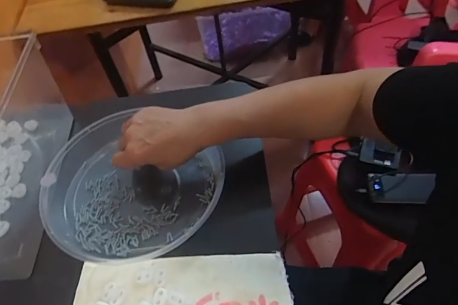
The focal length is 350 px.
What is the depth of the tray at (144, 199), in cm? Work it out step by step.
Edge pixels: (40, 182), (224, 182)
Actual size ≈ 24.2 cm
Apparent size = 224 − 40 = 184 px
Distance from the camera = focal length × actual size / apparent size = 350 × 24.2 / 184 = 46.0 cm
